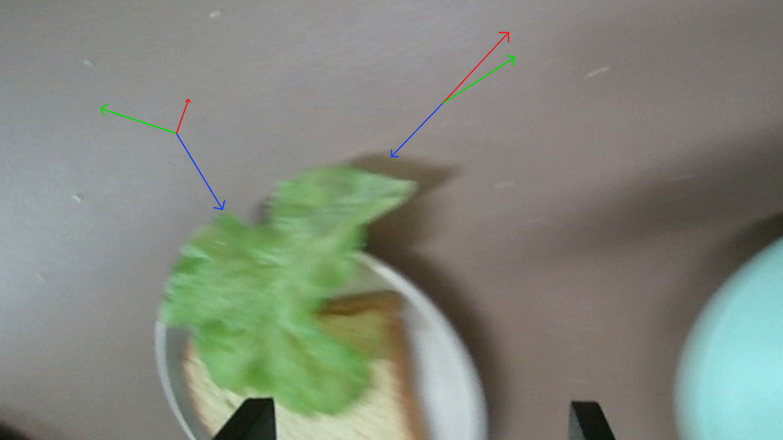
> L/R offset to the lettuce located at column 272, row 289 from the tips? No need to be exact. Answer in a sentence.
The left-right offset of the lettuce located at column 272, row 289 with respect to the end effector is 8 centimetres left.
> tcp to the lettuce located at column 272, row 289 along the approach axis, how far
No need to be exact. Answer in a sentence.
Measured along the approach axis, the fingertips are short of the lettuce located at column 272, row 289 by 13 centimetres.
